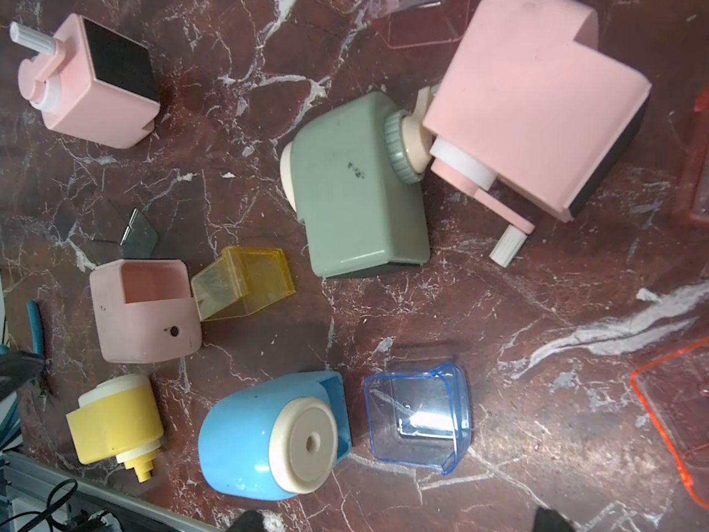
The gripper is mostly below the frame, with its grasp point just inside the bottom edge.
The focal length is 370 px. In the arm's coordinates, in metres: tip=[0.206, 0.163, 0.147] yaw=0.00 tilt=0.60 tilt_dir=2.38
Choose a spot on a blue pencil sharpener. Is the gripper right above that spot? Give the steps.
Blue pencil sharpener: pixel (261, 435)
Where the gripper would land: (503, 396)
Error right in the image ~ -0.110 m
Error up in the image ~ -0.015 m
Image right, in the arm's axes = (cos(yaw), sin(yaw)) = (cos(0.00), sin(0.00)) = (1.000, 0.000)
Image up, in the arm's axes = (-sin(yaw), cos(yaw)) = (0.000, 1.000)
Move = error right * image right + error up * image up = -0.110 * (1.000, 0.000) + (-0.015) * (0.000, 1.000) = (-0.110, -0.015) m
New position = tip + move = (0.206, 0.163) + (-0.110, -0.015) = (0.096, 0.148) m
Length of the move = sqrt((-0.110)**2 + (-0.015)**2) = 0.111 m
Lined up (within 0.02 m)? 0.111 >= 0.02, so no
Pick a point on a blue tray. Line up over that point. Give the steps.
Blue tray: pixel (417, 418)
Where the gripper would land: (503, 396)
Error right in the image ~ -0.055 m
Error up in the image ~ -0.021 m
Image right, in the arm's axes = (cos(yaw), sin(yaw)) = (cos(0.00), sin(0.00)) = (1.000, 0.000)
Image up, in the arm's axes = (-sin(yaw), cos(yaw)) = (0.000, 1.000)
Move = error right * image right + error up * image up = -0.055 * (1.000, 0.000) + (-0.021) * (0.000, 1.000) = (-0.055, -0.021) m
New position = tip + move = (0.206, 0.163) + (-0.055, -0.021) = (0.151, 0.142) m
Length of the move = sqrt((-0.055)**2 + (-0.021)**2) = 0.059 m
Lined up already (within 0.02 m)? 0.059 >= 0.02, so no
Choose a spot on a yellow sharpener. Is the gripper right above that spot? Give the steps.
Yellow sharpener: pixel (115, 420)
Where the gripper would land: (503, 396)
Error right in the image ~ -0.338 m
Error up in the image ~ -0.055 m
Image right, in the arm's axes = (cos(yaw), sin(yaw)) = (cos(0.00), sin(0.00)) = (1.000, 0.000)
Image up, in the arm's axes = (-sin(yaw), cos(yaw)) = (0.000, 1.000)
Move = error right * image right + error up * image up = -0.338 * (1.000, 0.000) + (-0.055) * (0.000, 1.000) = (-0.338, -0.055) m
New position = tip + move = (0.206, 0.163) + (-0.338, -0.055) = (-0.132, 0.108) m
Length of the move = sqrt((-0.338)**2 + (-0.055)**2) = 0.342 m
Lined up (within 0.02 m)? 0.342 >= 0.02, so no
